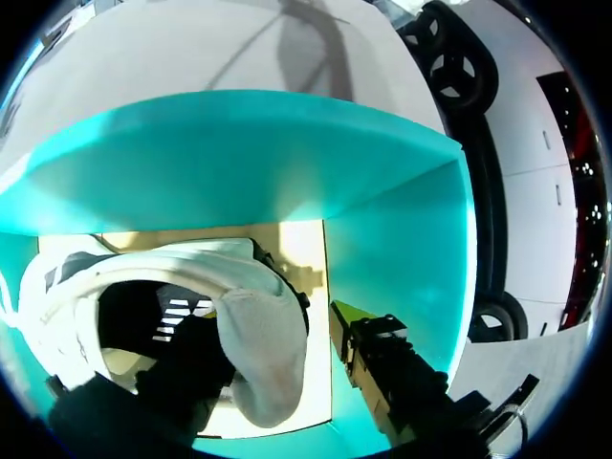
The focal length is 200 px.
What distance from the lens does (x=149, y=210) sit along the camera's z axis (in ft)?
0.272

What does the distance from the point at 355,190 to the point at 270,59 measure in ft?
0.694

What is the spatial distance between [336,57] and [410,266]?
28.6 cm

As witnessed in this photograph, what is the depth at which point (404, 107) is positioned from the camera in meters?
0.238

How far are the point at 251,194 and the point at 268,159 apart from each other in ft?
0.108

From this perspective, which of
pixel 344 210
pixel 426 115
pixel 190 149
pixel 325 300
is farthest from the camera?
pixel 426 115

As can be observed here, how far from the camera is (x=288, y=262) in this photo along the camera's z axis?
174mm

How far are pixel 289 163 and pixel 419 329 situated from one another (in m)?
0.095

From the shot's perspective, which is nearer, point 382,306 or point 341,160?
point 341,160

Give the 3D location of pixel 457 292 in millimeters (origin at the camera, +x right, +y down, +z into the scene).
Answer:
(64, 25, 60)

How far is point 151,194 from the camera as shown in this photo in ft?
0.209

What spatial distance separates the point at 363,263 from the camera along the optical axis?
12.6 centimetres

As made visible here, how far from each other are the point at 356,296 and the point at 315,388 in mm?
138

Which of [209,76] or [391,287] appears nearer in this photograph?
[391,287]

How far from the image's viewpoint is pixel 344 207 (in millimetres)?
137

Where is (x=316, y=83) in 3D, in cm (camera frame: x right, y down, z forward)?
(2.0, -17.1, 19.4)

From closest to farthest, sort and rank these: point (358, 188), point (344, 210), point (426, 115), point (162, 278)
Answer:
point (162, 278) < point (358, 188) < point (344, 210) < point (426, 115)

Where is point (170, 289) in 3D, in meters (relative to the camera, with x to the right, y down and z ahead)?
(-0.080, 0.038, 0.104)

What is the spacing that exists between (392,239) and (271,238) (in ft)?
0.333

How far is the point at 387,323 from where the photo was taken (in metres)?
0.075

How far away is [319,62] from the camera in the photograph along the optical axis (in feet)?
0.650

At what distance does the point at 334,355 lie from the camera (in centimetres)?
17.4

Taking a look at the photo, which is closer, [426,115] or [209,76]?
[209,76]
